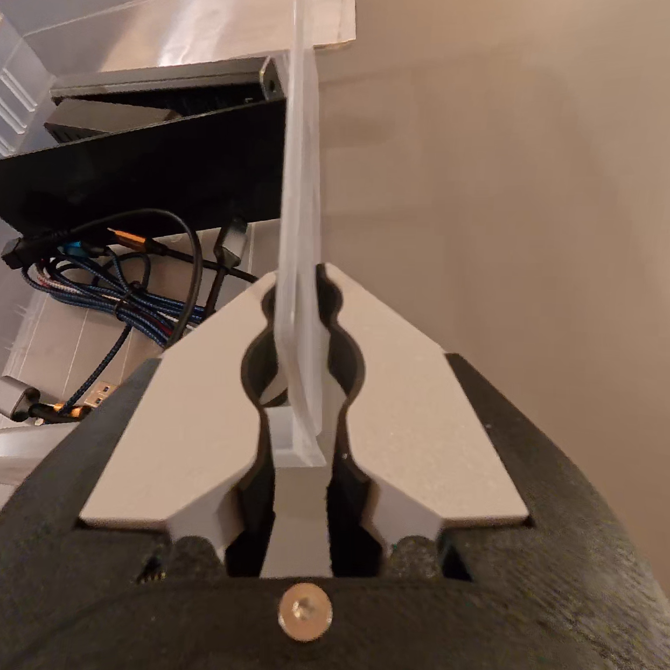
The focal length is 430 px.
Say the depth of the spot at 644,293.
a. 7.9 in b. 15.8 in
a. 7.9 in
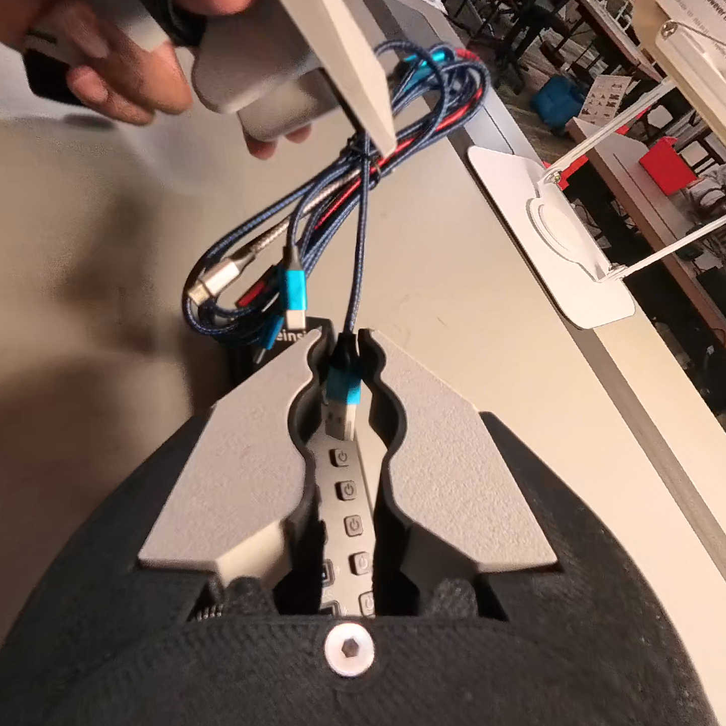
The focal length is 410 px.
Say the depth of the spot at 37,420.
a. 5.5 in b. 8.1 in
a. 5.5 in
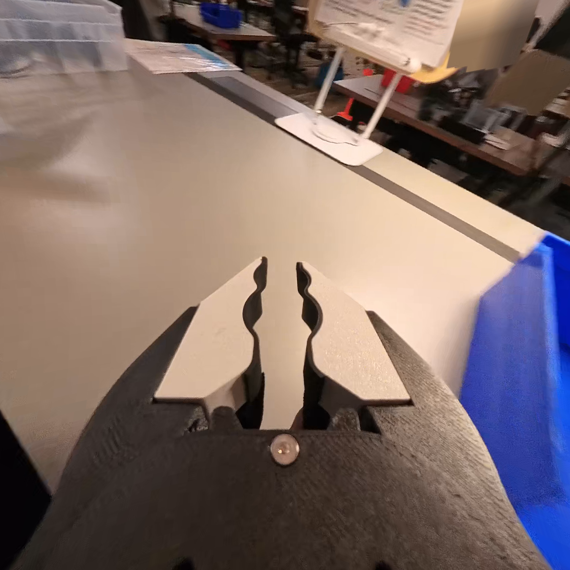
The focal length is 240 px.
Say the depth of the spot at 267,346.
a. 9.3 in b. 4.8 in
a. 9.3 in
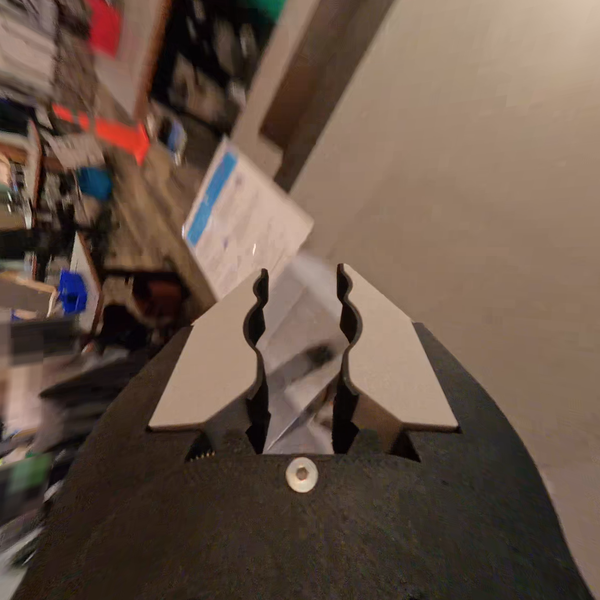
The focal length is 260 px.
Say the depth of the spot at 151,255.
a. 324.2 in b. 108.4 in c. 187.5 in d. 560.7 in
b. 108.4 in
